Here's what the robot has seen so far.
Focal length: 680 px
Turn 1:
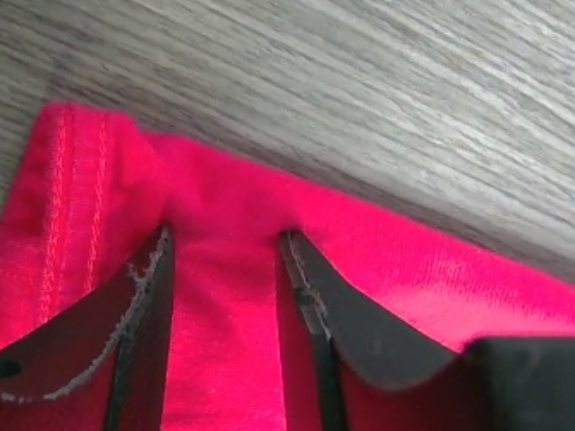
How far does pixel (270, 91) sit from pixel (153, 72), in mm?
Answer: Approximately 26 millimetres.
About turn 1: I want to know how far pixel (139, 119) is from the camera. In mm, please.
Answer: It's about 143 millimetres away.
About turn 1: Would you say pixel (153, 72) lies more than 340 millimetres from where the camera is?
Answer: No
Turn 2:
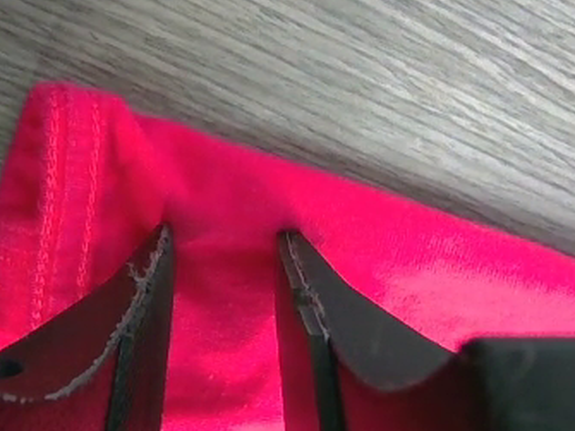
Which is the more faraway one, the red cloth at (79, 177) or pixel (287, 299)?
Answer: The red cloth at (79, 177) is further.
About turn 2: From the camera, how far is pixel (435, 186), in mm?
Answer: 165 millimetres or so.
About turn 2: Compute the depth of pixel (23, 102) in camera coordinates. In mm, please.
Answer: Roughly 137 millimetres.
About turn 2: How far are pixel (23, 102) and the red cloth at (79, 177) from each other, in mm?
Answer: I'd say 20 millimetres.
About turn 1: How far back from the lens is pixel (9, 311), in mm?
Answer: 147 millimetres from the camera.
